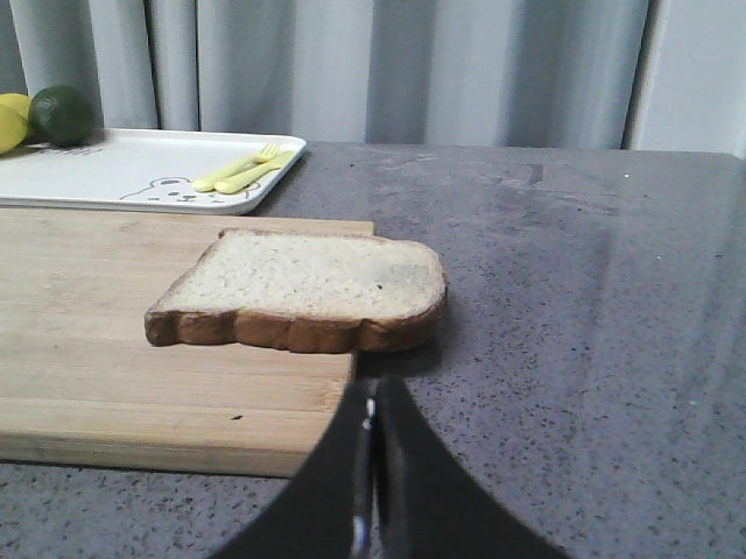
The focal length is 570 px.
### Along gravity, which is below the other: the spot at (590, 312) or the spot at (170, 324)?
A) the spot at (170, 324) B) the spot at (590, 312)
B)

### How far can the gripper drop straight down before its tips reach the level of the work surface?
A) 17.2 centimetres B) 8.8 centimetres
B)

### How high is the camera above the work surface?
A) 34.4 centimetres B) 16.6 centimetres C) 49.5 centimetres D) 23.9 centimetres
B)

